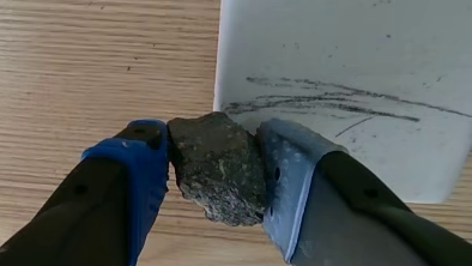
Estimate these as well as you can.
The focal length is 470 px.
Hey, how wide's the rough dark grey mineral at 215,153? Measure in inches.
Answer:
0.9
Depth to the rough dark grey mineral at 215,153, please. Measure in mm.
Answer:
122
